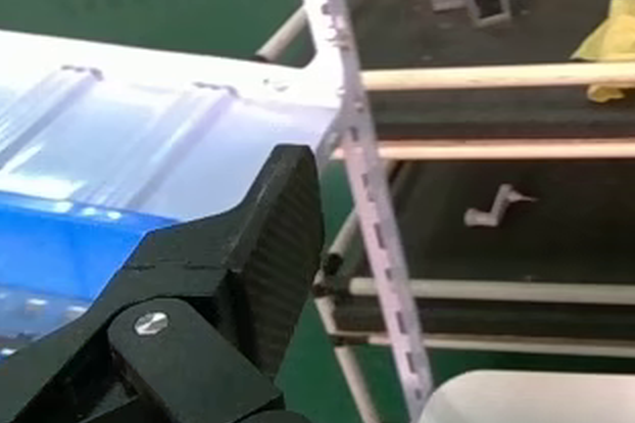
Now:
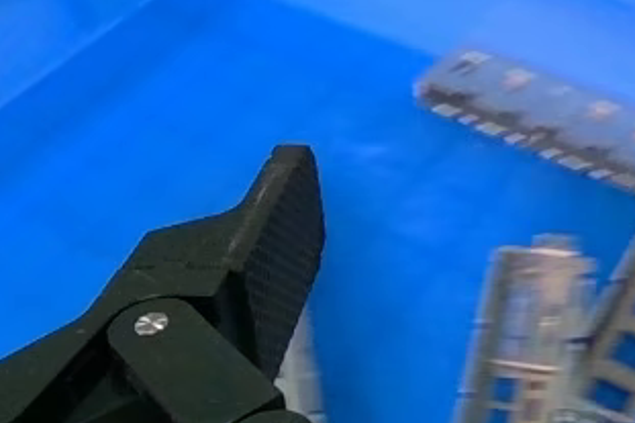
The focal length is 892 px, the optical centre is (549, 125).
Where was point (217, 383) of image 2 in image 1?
on the gripper
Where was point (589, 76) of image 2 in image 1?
[27, 278]
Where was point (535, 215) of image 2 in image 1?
out of view
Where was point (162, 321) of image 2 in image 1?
on the gripper
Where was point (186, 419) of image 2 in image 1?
on the gripper
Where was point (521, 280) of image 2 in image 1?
out of view
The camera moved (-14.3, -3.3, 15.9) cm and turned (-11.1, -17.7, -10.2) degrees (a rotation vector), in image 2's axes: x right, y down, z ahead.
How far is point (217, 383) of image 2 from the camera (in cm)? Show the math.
Match in image 1: it moves with the camera, so can't triangulate
Estimated depth ≈ 9.4 cm
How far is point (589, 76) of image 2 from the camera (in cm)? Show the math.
Match in image 1: (27, 278)
Lens distortion: small
Corrected for the turn = (27, 278) rotated by (11.1, 17.7, 10.2) degrees = (349, 35)
Parallax in x = 349 - 589 = -240 px
Pixels from centre = 349 - 549 = -200 px
Depth = (focal length * move right - pixels from centre * move ahead) / parallax = (892 * (-14.3) - (-200) * 15.9) / (-240) = (-12755.6 - (-3180)) / (-240) = -9575.6 / (-240) = 39.9 cm
